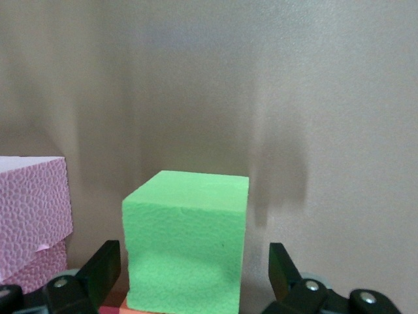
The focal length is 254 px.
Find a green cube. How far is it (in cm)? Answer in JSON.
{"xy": [186, 242], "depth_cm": 11.4}
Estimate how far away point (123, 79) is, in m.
0.167
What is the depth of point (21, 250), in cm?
15.0
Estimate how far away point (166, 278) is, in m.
0.120
